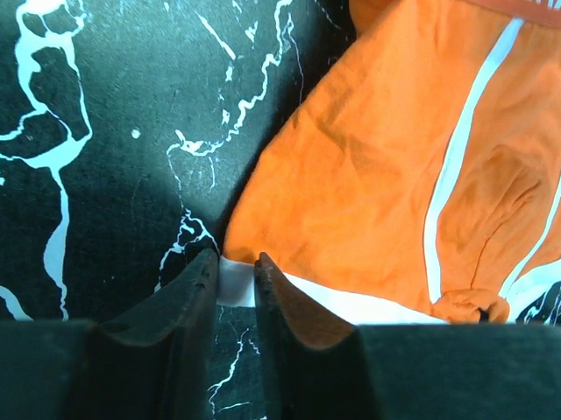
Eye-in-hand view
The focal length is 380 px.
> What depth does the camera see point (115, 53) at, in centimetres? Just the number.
10.7
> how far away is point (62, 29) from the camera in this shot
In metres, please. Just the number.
0.098
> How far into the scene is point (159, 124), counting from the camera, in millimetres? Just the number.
121
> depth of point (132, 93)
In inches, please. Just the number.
4.5
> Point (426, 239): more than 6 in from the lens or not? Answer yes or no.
yes
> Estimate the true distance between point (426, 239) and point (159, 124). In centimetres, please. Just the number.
15.2
